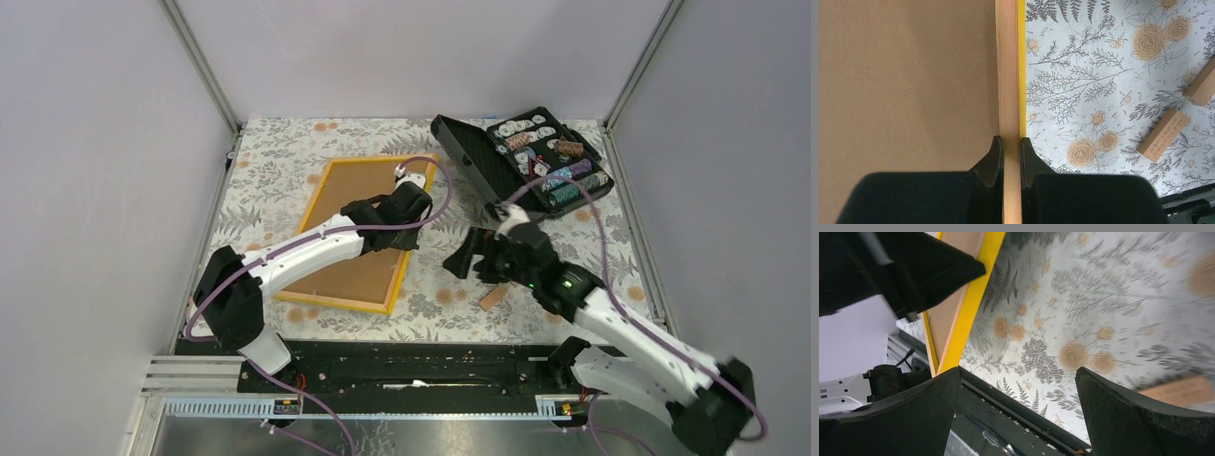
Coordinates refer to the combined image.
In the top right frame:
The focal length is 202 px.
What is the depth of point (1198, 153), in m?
0.298
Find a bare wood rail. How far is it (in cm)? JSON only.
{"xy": [1008, 70], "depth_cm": 13.0}
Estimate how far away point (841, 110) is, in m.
0.195
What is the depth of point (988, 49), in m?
0.193
